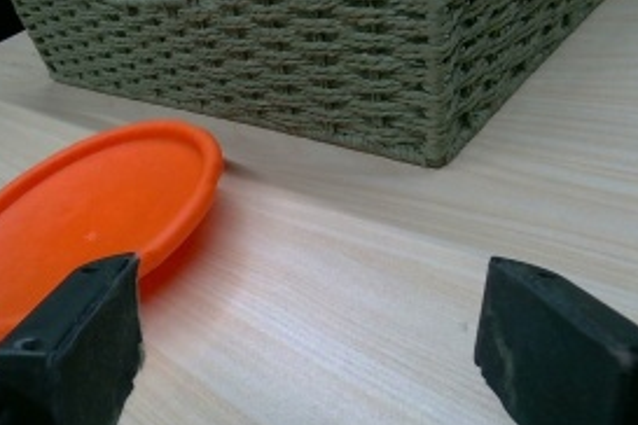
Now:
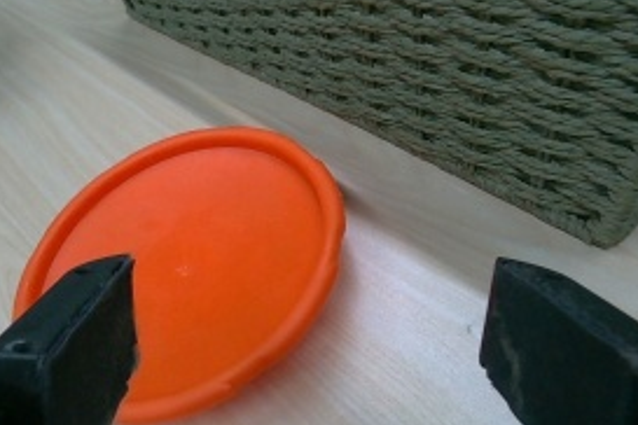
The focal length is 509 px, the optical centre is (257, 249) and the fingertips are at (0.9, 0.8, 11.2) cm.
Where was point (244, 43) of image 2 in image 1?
[147, 73]
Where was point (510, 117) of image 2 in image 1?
[346, 71]
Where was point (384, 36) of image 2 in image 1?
[248, 31]
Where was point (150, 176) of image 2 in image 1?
[63, 173]
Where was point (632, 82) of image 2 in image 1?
[411, 14]
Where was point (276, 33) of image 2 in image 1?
[171, 56]
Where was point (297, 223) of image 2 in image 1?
[185, 180]
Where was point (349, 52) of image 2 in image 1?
[226, 53]
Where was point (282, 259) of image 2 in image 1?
[175, 209]
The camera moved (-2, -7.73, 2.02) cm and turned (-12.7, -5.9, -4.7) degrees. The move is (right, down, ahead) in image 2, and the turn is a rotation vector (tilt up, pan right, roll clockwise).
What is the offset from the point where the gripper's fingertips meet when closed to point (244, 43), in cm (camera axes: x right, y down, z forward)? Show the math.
In image 1: (147, 73)
Lens distortion: small
Corrected for the turn = (147, 73) rotated by (12.7, 5.9, 4.7) degrees = (213, -69)
Parallax in y = -69 - 43 = -112 px
Pixels from centre = -69 - 249 = -318 px
Depth = (focal length * move down - pixels from centre * move ahead) / parallax = (509 * (-7.73) - (-318) * 2.02) / (-112) = (-3934.57 - (-642.36)) / (-112) = -3292.21 / (-112) = 29.4 cm
Right of the camera = (x - centre x) * depth / focal length = (244 - 257) * 29.4 / 509 = -0.8 cm
Down from the camera = (y - centre y) * depth / focal length = (43 - 249) * 29.4 / 509 = -11.9 cm
From the fingertips = (right, down, depth) - fingertips = (-0.8, -11.9, 29.4) - (0.9, 0.8, 11.2) = (-1.7, -12.7, 18.2) cm
If I closed now, would that point be between the fingertips? no
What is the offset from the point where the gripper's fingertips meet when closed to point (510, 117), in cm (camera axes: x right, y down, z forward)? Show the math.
In image 1: (346, 71)
Lens distortion: small
Corrected for the turn = (346, 71) rotated by (12.7, 5.9, 4.7) degrees = (436, -64)
Parallax in y = -64 - 117 = -181 px
Pixels from centre = -64 - 249 = -313 px
Depth = (focal length * move down - pixels from centre * move ahead) / parallax = (509 * (-7.73) - (-313) * 2.02) / (-181) = (-3934.57 - (-632.26)) / (-181) = -3302.31 / (-181) = 18.2 cm
Right of the camera = (x - centre x) * depth / focal length = (510 - 257) * 18.2 / 509 = 9.0 cm
Down from the camera = (y - centre y) * depth / focal length = (117 - 249) * 18.2 / 509 = -4.7 cm
From the fingertips = (right, down, depth) - fingertips = (9.0, -4.7, 18.2) - (0.9, 0.8, 11.2) = (8.1, -5.5, 7.0) cm
If I closed now, would that point be between the fingertips? no
